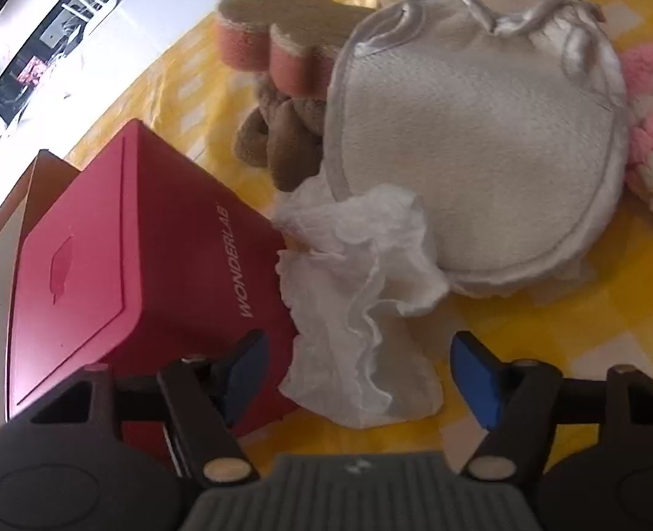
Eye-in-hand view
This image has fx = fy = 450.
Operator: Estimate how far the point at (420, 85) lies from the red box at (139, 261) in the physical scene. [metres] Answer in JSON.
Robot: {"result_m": 0.13}
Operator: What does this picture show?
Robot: A robot gripper is positioned over a crumpled white item on a yellow and white checked cloth, with a red box and several soft items around it.
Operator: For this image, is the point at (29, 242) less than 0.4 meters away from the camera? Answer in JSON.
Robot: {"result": true}
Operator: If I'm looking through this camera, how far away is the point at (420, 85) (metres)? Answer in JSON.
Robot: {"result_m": 0.18}
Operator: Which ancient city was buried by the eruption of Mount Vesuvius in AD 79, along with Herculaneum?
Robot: Pompeii was buried by that eruption.
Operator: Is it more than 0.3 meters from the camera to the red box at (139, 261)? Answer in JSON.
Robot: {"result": false}
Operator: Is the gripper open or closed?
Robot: The gripper is open.
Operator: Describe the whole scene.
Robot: A dark gripper reaches over a yellow and white checked cloth towards a crumpled, white, translucent item. A red box stands on the left, and a pale fabric item with grey trim lies on the right. Behind them are a pink and beige sponge-like object, something brown and soft, and part of something pink at the right edge.
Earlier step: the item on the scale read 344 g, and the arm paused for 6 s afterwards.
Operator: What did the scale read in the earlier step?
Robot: The scale read 344 g.
